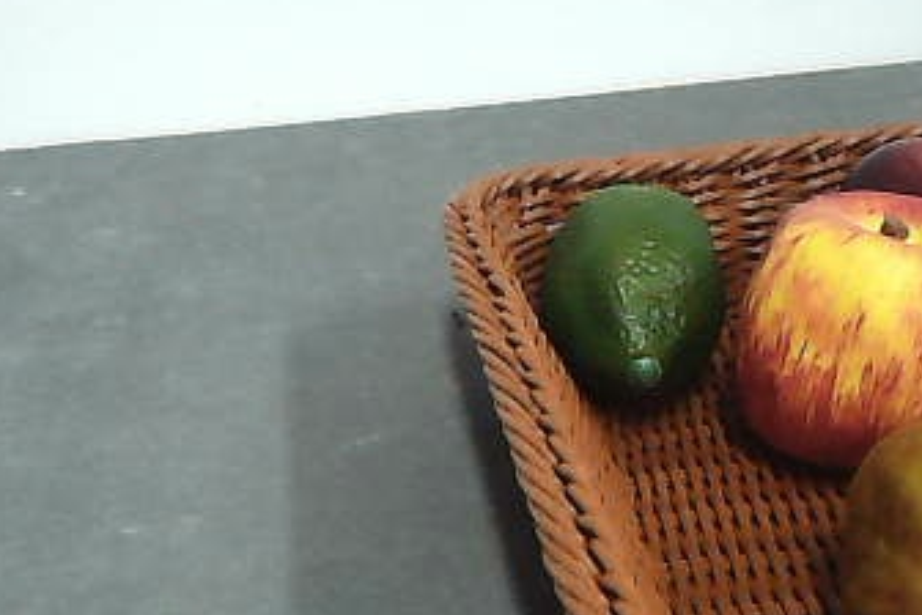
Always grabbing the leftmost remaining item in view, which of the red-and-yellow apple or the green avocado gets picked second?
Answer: the red-and-yellow apple
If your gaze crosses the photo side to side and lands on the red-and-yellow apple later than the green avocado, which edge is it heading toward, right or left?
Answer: right
